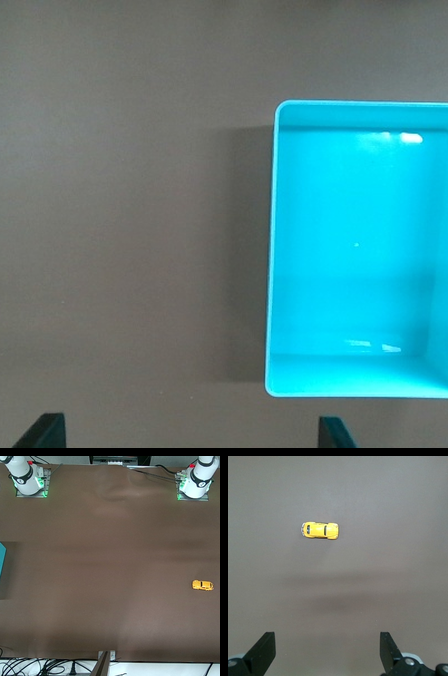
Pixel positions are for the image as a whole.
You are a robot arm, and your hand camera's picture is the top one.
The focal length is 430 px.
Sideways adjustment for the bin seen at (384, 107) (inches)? Right by 7.0 in.
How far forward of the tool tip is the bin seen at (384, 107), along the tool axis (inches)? About 11.8 in.
